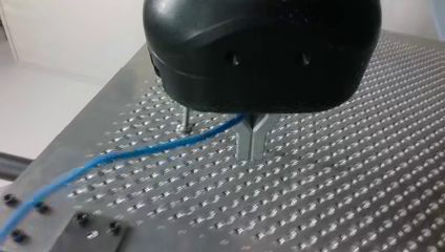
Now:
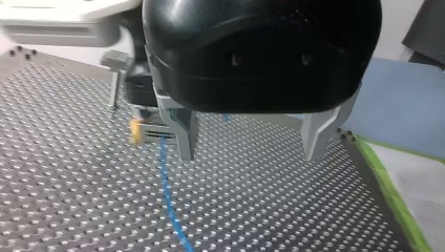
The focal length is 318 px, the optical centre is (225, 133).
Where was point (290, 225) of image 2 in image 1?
out of view
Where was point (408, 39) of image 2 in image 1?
out of view
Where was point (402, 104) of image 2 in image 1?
out of view
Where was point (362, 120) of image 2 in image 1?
out of view
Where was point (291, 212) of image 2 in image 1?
out of view
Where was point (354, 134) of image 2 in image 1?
out of view
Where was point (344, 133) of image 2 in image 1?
out of view
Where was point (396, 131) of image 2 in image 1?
out of view
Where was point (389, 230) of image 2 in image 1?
out of view
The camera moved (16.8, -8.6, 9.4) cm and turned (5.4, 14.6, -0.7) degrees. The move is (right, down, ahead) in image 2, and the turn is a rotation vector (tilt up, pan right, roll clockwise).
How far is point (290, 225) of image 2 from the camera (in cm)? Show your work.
Same point in image 1: out of view, so can't triangulate
Depth ≈ 48.7 cm
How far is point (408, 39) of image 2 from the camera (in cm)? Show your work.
Same point in image 1: out of view, so can't triangulate
Depth ≈ 120.8 cm
